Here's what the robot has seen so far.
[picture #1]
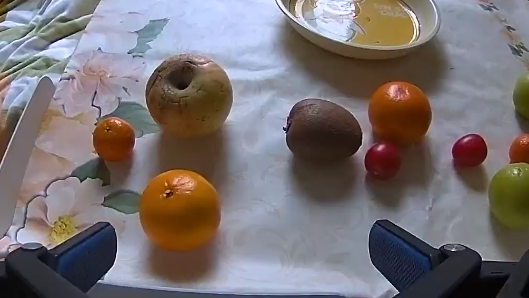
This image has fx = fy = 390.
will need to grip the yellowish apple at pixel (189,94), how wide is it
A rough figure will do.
~7 cm
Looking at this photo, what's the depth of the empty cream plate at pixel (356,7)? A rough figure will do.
~44 cm
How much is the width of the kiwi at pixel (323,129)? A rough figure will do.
~6 cm
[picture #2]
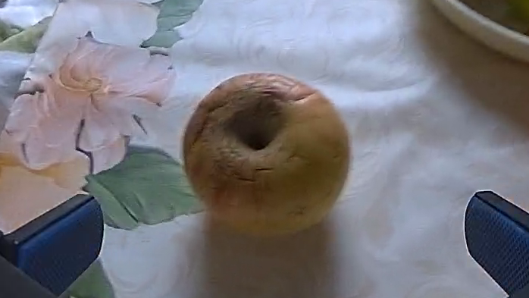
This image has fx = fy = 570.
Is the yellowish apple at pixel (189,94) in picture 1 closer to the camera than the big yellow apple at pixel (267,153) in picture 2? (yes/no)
no
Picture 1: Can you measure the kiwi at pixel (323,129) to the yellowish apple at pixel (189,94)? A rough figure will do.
~10 cm
